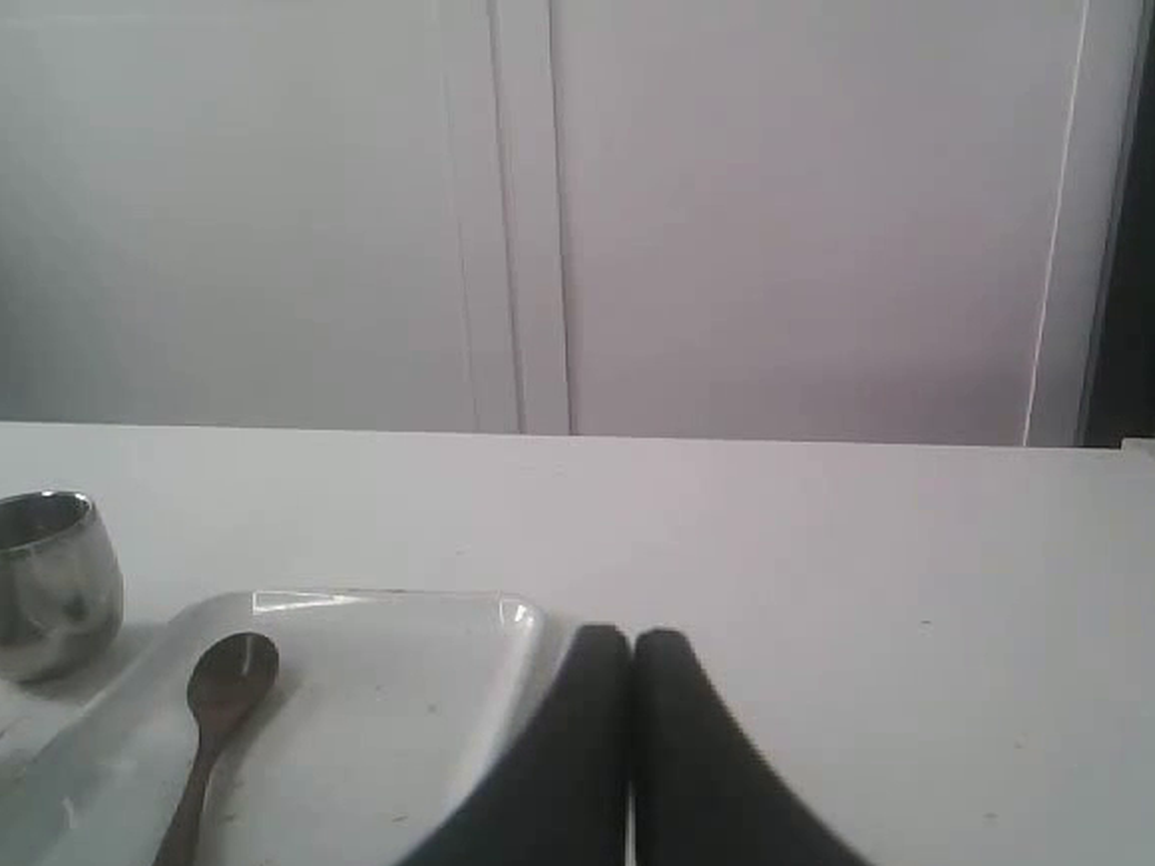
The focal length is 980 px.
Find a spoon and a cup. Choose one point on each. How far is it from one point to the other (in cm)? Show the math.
Spoon: at (235, 671), depth ≈ 48.0 cm
Cup: at (58, 578), depth ≈ 48.3 cm
Difference in the image plane ≈ 9.8 cm
Depth difference = 48.3 - 48.0 = 0.3 cm
Total distance = √(difference in the image plane² + depth difference²) = √(9.8² + 0.3²) = 9.8 cm
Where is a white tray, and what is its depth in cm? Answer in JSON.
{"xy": [403, 691], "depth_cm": 47.9}
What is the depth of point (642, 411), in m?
1.09
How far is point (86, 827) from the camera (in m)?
0.40
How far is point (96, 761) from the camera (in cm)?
44.1
